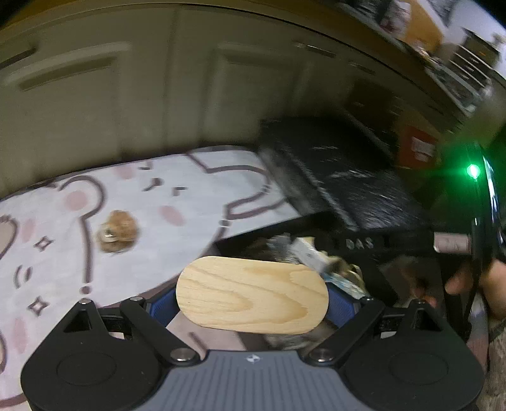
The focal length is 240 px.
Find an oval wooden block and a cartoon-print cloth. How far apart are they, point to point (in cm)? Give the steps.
Oval wooden block: at (236, 294), depth ≈ 12.4 cm
Cartoon-print cloth: at (188, 200), depth ≈ 37.2 cm
Gap across the image ≈ 12.5 cm
Depth gap = 37.2 − 12.4 = 24.8 cm
Total distance = √(gap across the image² + depth gap²) = √(12.5² + 24.8²) = 27.8 cm
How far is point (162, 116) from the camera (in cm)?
36.3
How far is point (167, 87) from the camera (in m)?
0.322
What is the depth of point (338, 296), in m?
0.121
